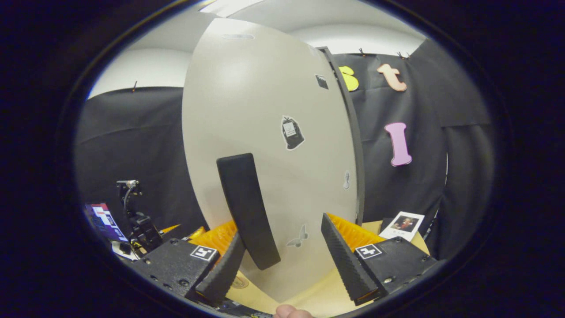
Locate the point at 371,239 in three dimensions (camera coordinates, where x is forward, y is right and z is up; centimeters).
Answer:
(7.8, 6.8, -6.8)

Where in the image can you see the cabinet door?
(265, 132)

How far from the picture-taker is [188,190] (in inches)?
28.45

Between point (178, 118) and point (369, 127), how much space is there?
123.5 cm

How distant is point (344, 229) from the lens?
0.343ft

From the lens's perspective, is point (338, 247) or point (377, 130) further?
point (377, 130)

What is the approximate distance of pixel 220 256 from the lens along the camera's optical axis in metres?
0.07

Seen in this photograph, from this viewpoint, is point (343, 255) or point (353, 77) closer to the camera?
point (343, 255)

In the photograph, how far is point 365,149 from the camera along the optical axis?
713mm

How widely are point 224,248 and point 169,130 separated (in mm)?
1008

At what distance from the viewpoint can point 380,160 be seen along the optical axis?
0.67m

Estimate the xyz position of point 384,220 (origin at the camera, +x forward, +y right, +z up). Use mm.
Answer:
(519, 514, -336)

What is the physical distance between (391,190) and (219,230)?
0.88m

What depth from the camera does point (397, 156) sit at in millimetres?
631

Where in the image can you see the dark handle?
(247, 207)

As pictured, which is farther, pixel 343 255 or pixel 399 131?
pixel 399 131

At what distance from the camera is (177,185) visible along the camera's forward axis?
0.71 m

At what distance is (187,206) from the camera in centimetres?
71.5

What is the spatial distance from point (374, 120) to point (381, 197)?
1.725ft
